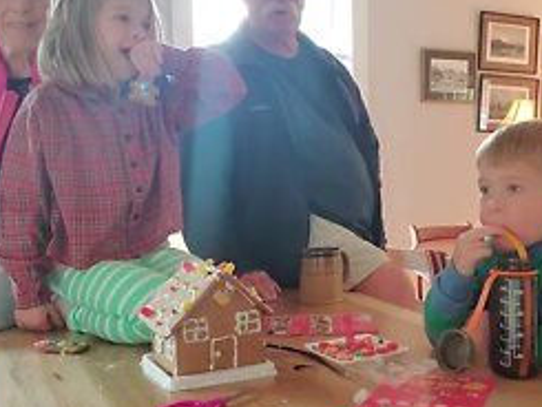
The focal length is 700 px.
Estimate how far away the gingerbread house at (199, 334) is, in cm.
83.2
